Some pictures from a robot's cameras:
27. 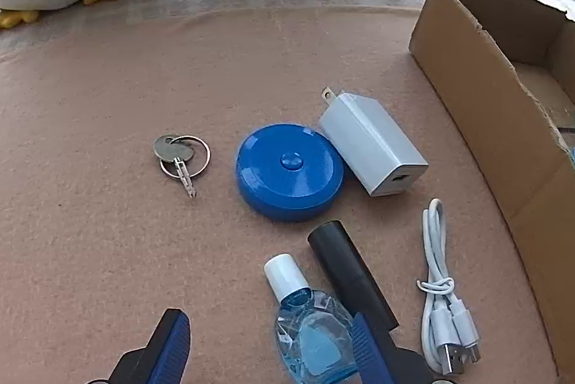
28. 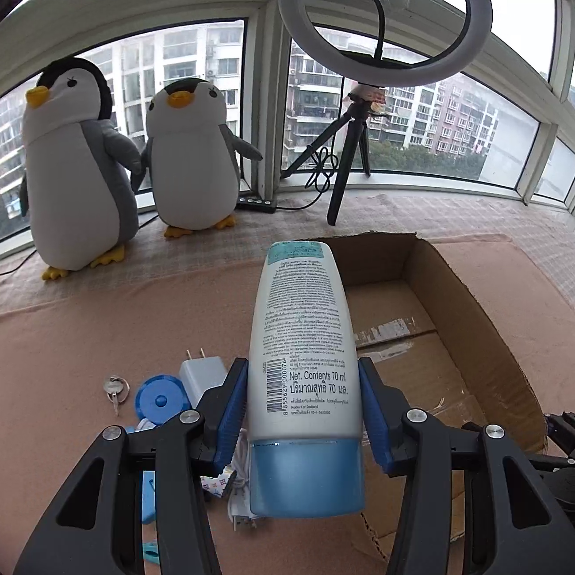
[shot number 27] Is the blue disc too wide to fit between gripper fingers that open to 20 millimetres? yes
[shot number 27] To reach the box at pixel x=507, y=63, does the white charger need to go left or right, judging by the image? right
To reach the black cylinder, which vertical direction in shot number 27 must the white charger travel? down
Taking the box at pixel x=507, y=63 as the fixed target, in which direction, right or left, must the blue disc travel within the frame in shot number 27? right
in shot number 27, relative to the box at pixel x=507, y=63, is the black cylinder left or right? left
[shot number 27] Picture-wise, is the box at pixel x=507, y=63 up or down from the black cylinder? up
